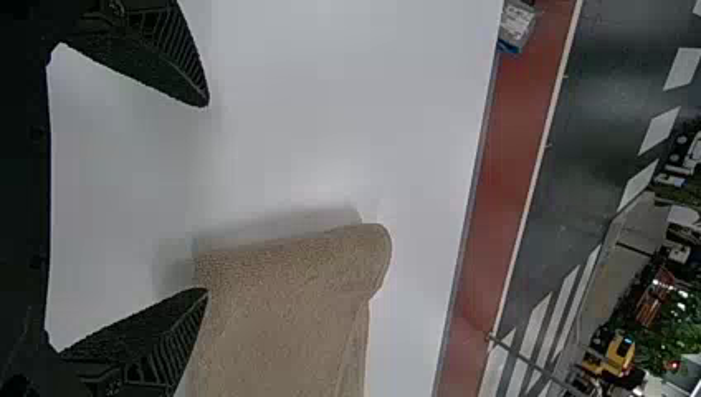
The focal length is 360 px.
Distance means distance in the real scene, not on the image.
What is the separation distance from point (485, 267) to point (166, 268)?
2779 millimetres

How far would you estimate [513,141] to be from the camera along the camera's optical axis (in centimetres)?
236.6

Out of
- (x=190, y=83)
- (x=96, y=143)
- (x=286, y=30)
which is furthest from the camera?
(x=286, y=30)

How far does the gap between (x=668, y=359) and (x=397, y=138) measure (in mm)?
10193

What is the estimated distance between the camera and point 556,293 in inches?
178.63

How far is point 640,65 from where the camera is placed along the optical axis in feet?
12.445

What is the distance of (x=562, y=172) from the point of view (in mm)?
3212

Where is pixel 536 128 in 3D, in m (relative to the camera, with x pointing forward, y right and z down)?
(2.553, 1.332, -0.494)

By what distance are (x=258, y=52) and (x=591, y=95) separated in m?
3.640

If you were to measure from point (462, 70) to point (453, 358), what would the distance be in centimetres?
301.7

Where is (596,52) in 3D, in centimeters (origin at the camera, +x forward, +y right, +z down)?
(283.0, 195.9, -115.8)

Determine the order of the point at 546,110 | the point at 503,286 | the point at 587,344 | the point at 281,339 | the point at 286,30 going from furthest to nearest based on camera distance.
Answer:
1. the point at 587,344
2. the point at 503,286
3. the point at 546,110
4. the point at 281,339
5. the point at 286,30

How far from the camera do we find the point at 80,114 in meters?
0.185

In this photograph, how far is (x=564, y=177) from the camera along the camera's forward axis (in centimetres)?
328.1

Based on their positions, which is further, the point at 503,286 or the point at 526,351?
the point at 526,351

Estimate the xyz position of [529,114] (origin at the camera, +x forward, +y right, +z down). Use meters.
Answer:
(2.400, 1.207, -0.553)

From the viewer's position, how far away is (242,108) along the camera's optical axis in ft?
0.791

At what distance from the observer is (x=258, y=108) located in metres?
0.249

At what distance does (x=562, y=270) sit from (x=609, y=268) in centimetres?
286.9

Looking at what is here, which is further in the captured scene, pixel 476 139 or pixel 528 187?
pixel 528 187

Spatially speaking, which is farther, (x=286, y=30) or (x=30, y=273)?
(x=286, y=30)

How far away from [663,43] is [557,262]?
282.3cm

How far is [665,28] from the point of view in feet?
12.994
